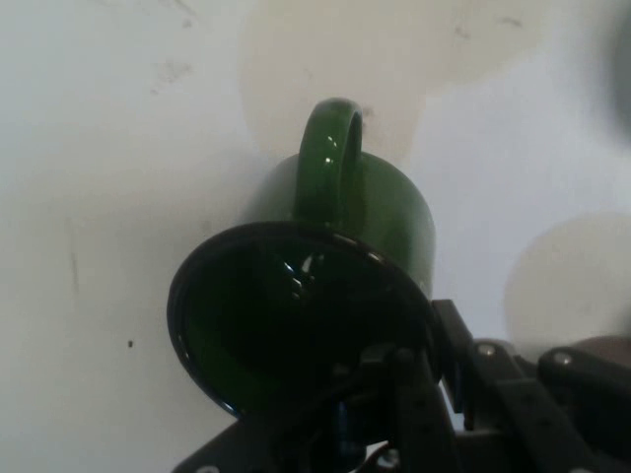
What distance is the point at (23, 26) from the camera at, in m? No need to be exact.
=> 0.34
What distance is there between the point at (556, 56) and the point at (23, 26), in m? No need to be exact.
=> 0.29
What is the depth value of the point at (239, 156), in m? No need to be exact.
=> 0.33
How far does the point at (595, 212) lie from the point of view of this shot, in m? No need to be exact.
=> 0.30
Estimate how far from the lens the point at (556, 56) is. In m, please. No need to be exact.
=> 0.30
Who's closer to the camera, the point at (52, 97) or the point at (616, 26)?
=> point at (616, 26)
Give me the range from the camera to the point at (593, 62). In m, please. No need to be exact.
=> 0.30
